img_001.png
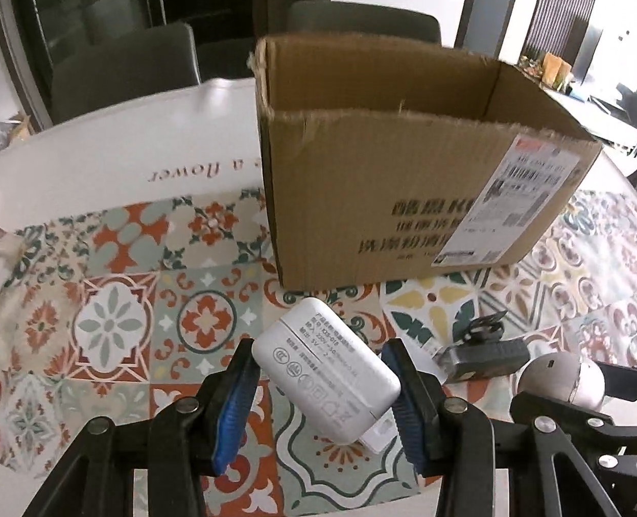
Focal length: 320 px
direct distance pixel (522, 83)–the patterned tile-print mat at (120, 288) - 16 inches
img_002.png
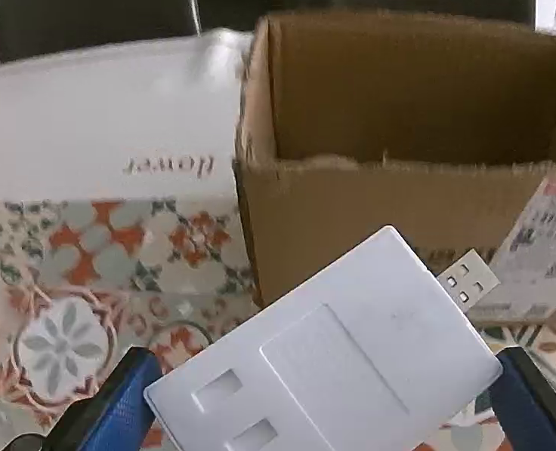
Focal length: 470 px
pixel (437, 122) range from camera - 13 inches
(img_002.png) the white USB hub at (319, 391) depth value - 4 inches
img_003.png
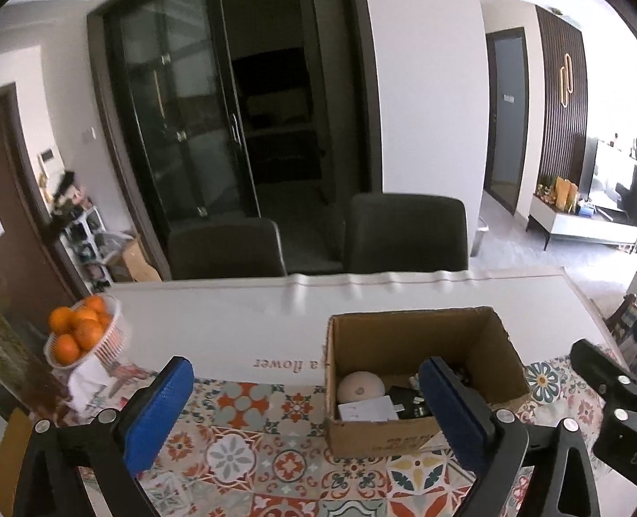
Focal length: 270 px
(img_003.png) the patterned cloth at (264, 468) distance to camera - 12 inches
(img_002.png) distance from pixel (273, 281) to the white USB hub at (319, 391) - 6 inches
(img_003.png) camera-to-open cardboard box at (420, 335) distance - 14 inches
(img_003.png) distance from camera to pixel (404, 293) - 23 inches
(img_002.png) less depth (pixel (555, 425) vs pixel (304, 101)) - pixel (555, 425)
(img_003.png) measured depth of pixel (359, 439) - 10 inches
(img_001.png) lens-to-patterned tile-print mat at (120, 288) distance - 10 inches
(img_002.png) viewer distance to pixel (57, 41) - 25 inches
